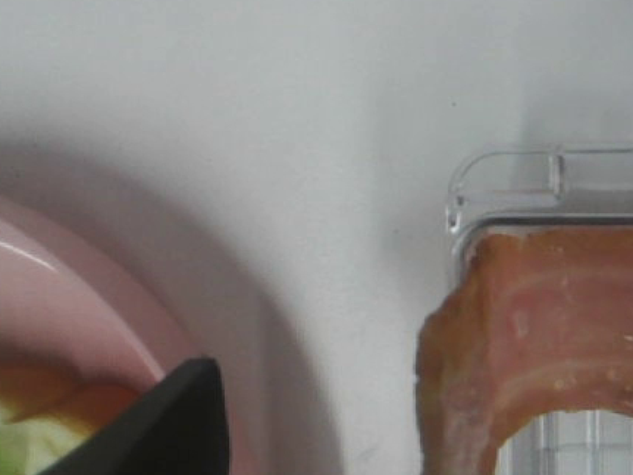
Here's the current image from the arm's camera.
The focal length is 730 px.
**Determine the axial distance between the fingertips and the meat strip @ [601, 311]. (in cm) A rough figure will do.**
approximately 5 cm

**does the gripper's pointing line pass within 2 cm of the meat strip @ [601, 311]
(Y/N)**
N

